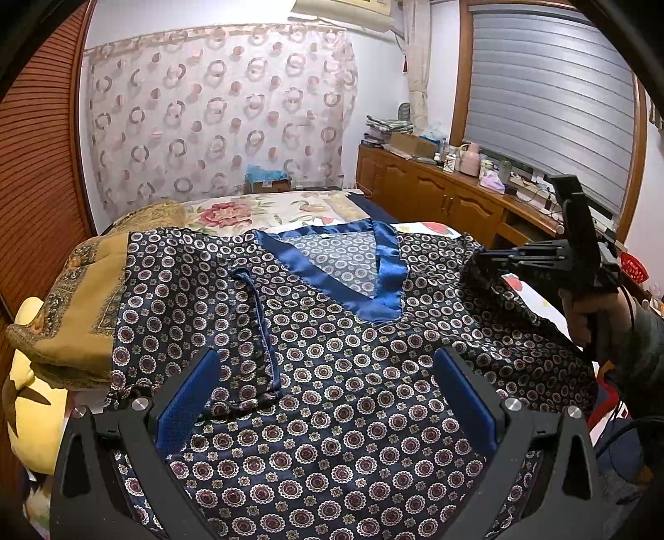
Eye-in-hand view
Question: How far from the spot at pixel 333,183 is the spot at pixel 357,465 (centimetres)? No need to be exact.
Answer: About 232 cm.

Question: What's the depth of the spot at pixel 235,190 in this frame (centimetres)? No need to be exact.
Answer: About 196 cm.

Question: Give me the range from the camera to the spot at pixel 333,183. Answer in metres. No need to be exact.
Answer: About 2.24 m.

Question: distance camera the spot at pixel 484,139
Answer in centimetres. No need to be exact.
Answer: About 145 cm.

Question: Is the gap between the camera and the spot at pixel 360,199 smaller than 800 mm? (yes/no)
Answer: No.

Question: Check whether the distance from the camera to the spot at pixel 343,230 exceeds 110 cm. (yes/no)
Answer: No.

